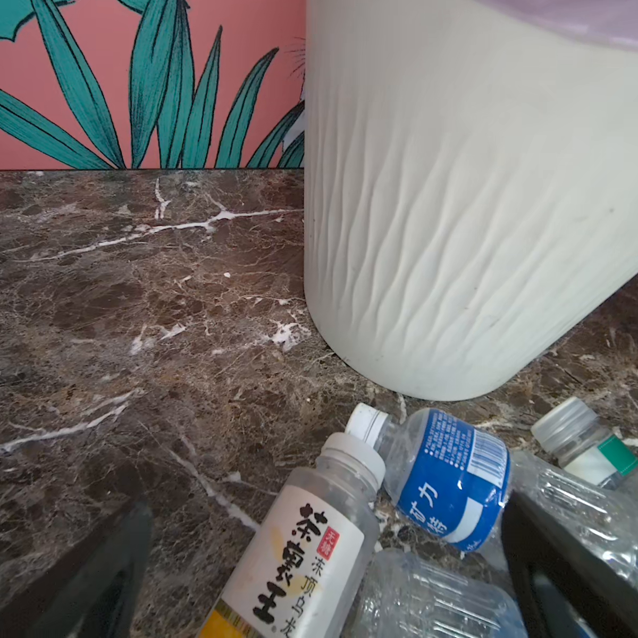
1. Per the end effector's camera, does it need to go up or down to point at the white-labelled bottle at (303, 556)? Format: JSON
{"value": "down"}
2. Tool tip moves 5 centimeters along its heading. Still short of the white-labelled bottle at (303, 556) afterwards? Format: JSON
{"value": false}
